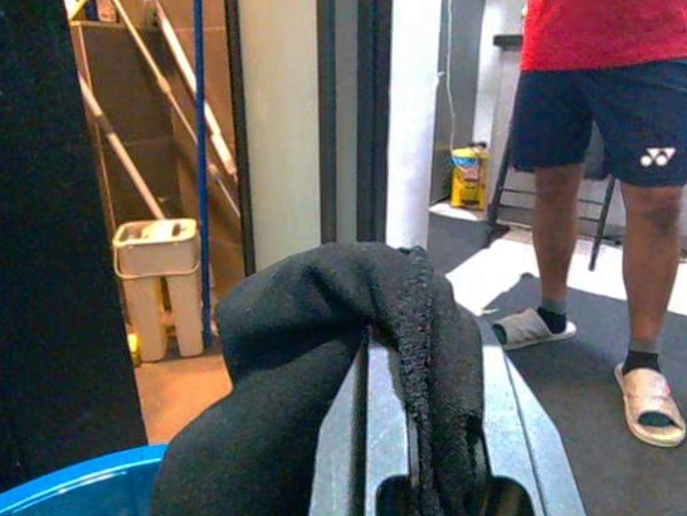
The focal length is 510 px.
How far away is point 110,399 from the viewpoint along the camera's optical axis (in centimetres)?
39.2

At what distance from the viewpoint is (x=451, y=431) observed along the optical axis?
7.3 centimetres

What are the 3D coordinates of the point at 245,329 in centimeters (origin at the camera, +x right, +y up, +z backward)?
(-2.2, -1.6, -11.4)

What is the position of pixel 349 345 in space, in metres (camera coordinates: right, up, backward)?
(0.001, -0.017, -0.102)

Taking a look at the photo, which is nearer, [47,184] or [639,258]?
[47,184]

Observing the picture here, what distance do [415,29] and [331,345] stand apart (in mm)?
1017

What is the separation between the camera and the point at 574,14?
952 mm

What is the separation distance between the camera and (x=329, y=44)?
85.2 centimetres

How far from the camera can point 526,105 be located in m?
1.087

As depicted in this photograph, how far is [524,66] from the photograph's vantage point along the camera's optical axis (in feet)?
3.559

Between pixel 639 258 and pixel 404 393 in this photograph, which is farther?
pixel 639 258

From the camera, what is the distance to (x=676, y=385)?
1.088 metres

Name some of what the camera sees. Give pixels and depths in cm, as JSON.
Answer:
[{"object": "black garment", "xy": [335, 365], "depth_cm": 10.1}]

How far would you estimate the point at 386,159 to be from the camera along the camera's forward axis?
1.006m

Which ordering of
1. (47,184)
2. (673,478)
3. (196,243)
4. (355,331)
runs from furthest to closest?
1. (196,243)
2. (673,478)
3. (47,184)
4. (355,331)

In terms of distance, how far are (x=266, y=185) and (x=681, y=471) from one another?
0.944 metres

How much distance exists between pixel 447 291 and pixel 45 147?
0.306 meters

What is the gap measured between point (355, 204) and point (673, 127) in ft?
2.010
